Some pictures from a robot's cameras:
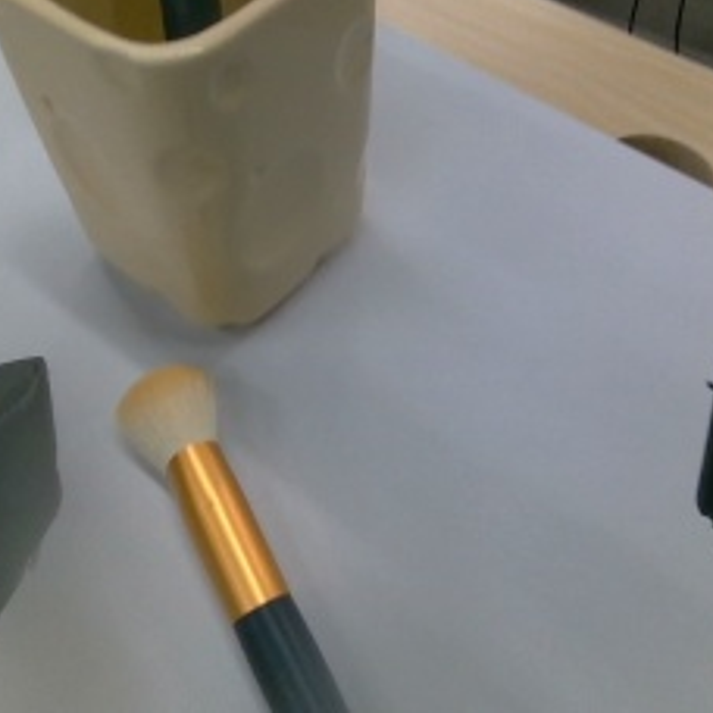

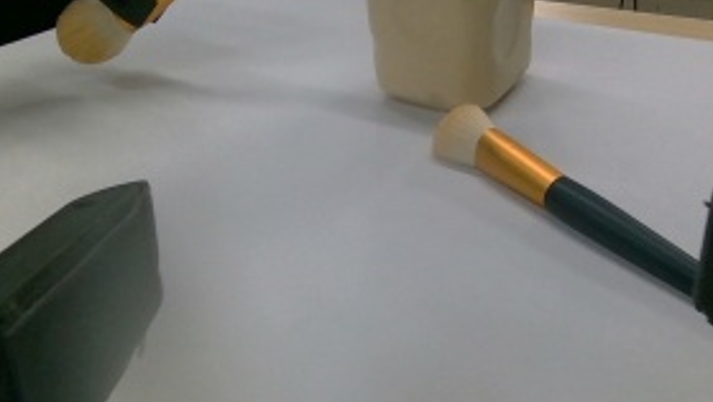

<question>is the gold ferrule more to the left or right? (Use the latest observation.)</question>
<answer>right</answer>
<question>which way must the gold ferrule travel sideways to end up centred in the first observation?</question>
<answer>right</answer>
